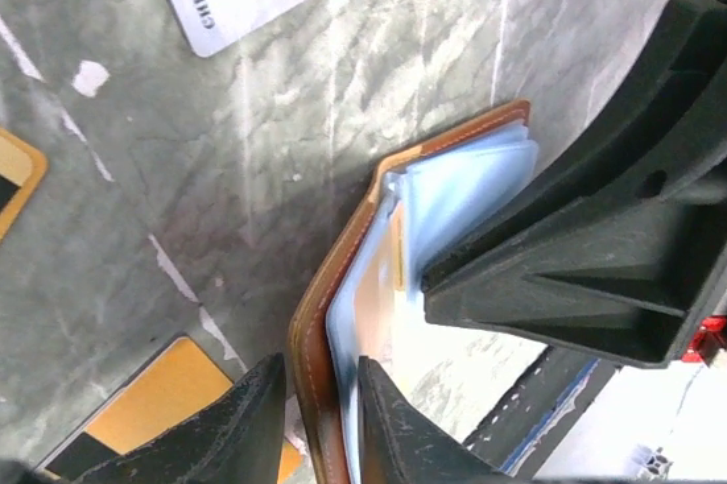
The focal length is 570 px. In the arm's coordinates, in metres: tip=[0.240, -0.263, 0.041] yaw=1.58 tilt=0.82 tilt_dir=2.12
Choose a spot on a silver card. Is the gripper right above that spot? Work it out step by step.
Silver card: at (235, 8)
Spot straight below the gripper: (320, 368)
Error right in the picture ~ -0.001 m
Error up in the picture ~ 0.083 m
Picture right, in the arm's axes = (cos(yaw), sin(yaw)) = (cos(1.58), sin(1.58)) = (-0.009, 1.000)
Picture up, in the arm's axes = (-sin(yaw), cos(yaw)) = (-1.000, -0.009)
Move = error right * picture right + error up * picture up = -0.001 * (-0.009, 1.000) + 0.083 * (-1.000, -0.009) = (-0.083, -0.002) m
Target = tip + move = (0.240, -0.263) + (-0.083, -0.002) = (0.157, -0.265) m
Distance to move = sqrt((-0.083)**2 + (-0.002)**2) = 0.083 m
Lined up (within 0.02 m)? 0.083 >= 0.02, so no
